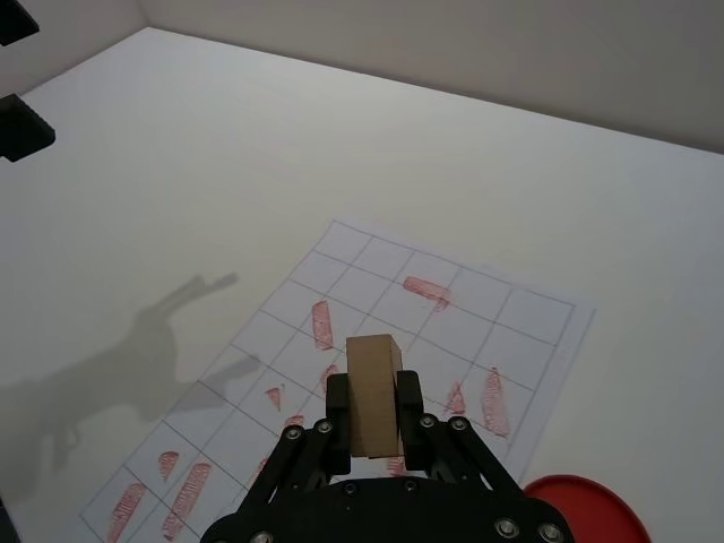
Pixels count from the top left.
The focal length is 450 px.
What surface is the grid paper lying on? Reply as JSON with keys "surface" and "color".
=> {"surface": "flat tabletop", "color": "white"}
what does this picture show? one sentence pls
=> It shows a robot gripper holding a small tan block above a gridded sheet of paper with red markings on a white surface.
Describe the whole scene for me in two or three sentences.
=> A black gripper holds a tan rectangular block over a sheet of white paper with a hand-drawn grid and red shaded marks. The paper lies on a white surface, with a round red object at the lower right and a shadow falling on the left. Some black parts also poke in at the left edge, and a plain pale wall is behind.
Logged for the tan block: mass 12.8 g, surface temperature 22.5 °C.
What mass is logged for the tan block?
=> The logged mass of the tan block is 12.8 g.
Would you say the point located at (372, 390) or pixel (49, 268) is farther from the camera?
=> pixel (49, 268)
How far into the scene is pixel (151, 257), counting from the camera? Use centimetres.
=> 38.9 cm
